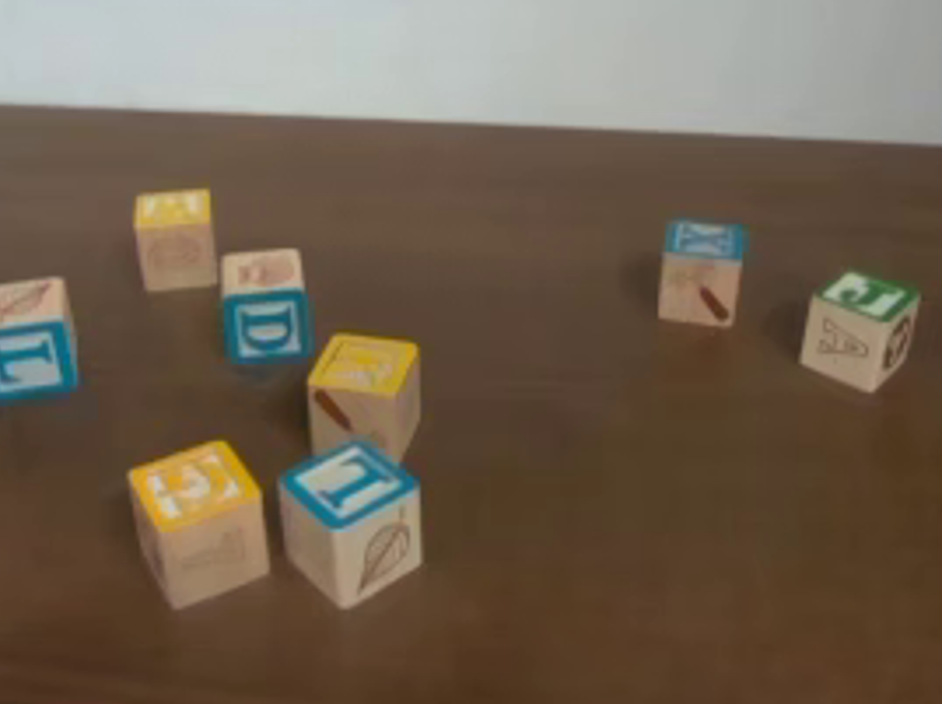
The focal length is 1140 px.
Prompt: is the yellow-faced cube at (197, 506) thinner than 7 centimetres across
Reply YES or NO.
Response: YES

